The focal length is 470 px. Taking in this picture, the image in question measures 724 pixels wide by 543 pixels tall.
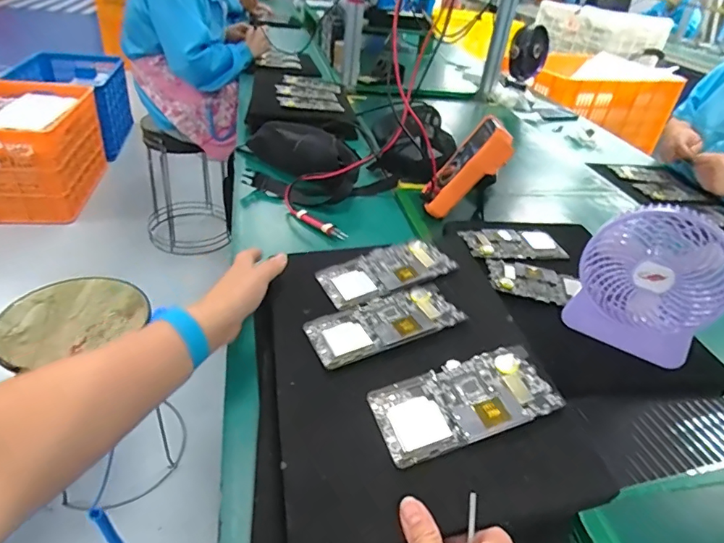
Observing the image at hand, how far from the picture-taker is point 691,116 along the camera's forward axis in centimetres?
111.5

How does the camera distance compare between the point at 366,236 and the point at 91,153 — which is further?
the point at 91,153

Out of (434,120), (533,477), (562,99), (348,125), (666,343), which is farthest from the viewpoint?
(562,99)

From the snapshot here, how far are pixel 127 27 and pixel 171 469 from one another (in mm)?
1229

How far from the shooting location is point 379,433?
395 mm

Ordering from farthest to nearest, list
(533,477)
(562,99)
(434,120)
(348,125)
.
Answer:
(562,99)
(348,125)
(434,120)
(533,477)

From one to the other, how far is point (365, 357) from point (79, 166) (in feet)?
7.204

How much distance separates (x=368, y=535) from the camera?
33.8 centimetres

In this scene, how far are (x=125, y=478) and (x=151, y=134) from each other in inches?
44.76

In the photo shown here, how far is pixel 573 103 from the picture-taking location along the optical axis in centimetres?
168.2

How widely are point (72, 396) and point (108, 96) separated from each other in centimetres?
250.3

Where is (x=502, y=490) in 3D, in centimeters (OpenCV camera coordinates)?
(10.7, 16.7, 36.1)

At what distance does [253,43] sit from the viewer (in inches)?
57.57

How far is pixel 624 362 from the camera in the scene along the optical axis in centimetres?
54.7

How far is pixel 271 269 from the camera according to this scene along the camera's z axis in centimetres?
51.1

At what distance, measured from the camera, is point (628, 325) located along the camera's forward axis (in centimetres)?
53.3

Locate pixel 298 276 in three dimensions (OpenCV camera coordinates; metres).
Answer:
(-0.074, 0.006, 0.556)

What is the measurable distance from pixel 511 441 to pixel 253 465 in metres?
0.218

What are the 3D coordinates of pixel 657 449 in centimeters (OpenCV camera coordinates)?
(31.7, 19.1, 51.0)

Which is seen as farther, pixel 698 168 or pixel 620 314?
pixel 698 168

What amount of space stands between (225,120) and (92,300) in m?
0.799

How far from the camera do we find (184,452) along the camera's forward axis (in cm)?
117.4

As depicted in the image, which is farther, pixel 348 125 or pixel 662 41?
pixel 662 41
